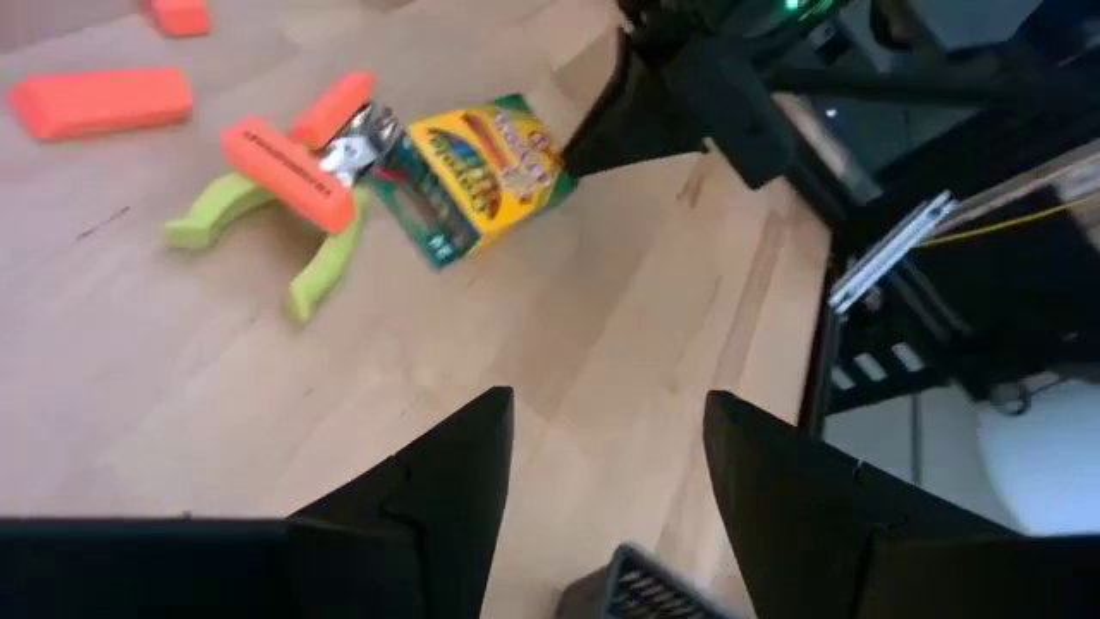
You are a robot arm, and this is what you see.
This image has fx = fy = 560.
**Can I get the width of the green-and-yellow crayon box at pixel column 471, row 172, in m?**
0.075

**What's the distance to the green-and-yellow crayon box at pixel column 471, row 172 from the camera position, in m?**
0.307

